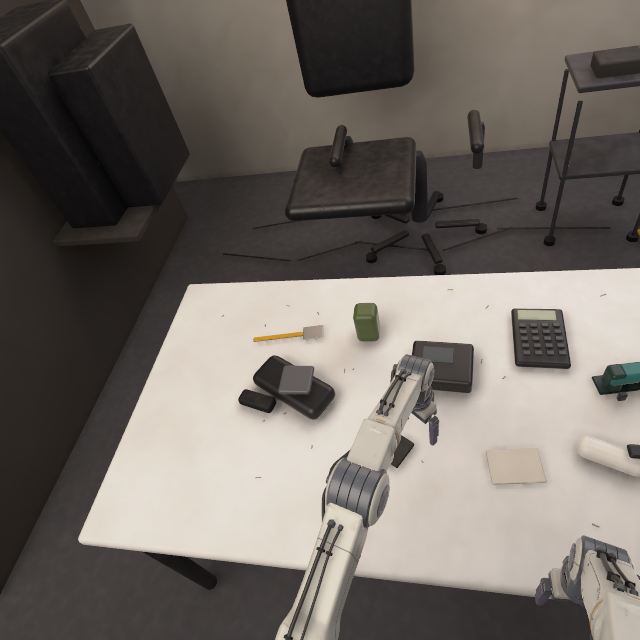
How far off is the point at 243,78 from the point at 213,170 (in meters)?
0.82

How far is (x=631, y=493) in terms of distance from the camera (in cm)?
112.0

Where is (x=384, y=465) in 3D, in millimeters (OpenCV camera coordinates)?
(106, 240, 779)

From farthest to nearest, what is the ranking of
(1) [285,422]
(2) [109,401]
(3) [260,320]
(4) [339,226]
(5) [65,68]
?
(4) [339,226] > (2) [109,401] > (5) [65,68] > (3) [260,320] > (1) [285,422]

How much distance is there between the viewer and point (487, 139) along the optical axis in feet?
10.84

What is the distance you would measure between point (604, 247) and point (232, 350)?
215.6 centimetres

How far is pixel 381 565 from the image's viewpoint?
3.689ft

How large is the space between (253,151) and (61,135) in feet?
6.12

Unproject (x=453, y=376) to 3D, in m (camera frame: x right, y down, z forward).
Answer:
(0.382, 0.162, 1.353)

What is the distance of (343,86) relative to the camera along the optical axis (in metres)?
2.43

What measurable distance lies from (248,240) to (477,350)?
84.56 inches

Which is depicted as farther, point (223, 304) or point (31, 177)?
point (31, 177)

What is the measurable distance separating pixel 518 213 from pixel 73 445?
2.85 m

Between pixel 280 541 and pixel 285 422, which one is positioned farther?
pixel 285 422

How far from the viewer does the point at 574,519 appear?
1.11 meters

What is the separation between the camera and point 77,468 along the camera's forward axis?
2.34 metres

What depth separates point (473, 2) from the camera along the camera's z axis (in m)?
2.69

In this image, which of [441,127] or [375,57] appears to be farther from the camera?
[441,127]

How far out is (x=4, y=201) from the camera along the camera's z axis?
205.5 cm

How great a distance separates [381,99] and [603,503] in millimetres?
2844

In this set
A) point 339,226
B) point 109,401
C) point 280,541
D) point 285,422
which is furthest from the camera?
point 339,226

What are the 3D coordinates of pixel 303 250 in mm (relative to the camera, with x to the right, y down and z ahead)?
(-107, -453, 3076)

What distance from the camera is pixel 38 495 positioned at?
7.240 ft
